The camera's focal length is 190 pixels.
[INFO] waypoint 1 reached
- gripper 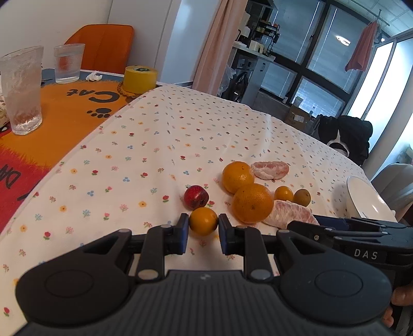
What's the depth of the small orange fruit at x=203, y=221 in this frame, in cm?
about 14.3 cm
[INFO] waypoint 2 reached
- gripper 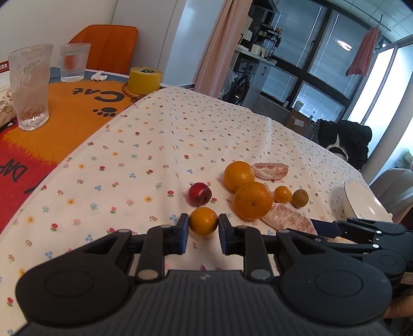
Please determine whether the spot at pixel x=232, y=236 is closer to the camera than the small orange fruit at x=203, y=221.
yes
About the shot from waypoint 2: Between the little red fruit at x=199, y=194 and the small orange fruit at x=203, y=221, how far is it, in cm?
about 5.3 cm
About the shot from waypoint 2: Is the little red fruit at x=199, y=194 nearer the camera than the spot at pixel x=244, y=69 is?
yes
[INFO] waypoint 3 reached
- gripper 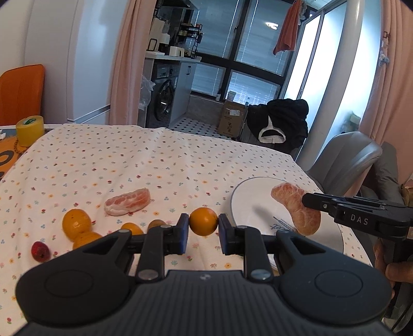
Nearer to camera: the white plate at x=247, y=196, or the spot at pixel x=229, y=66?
the white plate at x=247, y=196
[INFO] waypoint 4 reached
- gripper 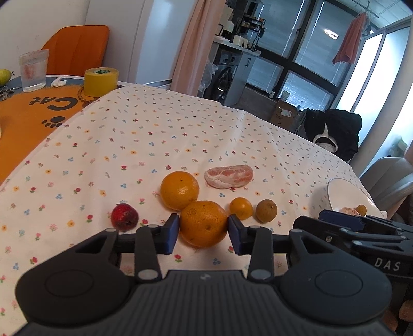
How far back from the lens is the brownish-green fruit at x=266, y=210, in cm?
about 20.8 cm
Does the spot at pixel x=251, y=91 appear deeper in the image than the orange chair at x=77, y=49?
yes
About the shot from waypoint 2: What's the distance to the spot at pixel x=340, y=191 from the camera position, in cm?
about 34.7 cm
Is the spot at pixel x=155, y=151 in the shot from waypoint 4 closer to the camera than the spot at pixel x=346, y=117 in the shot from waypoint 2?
yes
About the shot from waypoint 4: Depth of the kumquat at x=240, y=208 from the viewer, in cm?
about 20.1 cm
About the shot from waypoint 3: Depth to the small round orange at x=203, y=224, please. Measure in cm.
about 14.2 cm
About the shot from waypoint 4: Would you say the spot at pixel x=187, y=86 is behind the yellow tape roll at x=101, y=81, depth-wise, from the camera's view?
yes
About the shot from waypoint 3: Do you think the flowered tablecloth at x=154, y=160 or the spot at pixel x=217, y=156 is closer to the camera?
the flowered tablecloth at x=154, y=160
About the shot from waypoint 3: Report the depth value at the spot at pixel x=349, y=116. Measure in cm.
about 103.7 cm
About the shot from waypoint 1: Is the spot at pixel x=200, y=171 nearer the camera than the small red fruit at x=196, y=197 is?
no
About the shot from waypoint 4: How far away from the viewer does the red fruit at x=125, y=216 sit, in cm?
about 14.9 cm
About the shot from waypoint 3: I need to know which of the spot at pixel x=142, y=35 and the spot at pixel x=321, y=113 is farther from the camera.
the spot at pixel x=321, y=113
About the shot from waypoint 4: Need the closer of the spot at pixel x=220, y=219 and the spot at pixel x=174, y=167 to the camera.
the spot at pixel x=220, y=219
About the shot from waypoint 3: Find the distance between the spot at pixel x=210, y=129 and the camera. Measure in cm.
about 262.7 cm
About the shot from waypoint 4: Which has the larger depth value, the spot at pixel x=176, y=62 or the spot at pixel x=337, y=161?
the spot at pixel x=176, y=62
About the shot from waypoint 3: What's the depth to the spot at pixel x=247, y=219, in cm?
about 28.1 cm
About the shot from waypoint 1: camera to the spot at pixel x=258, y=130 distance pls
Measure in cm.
about 38.9 cm
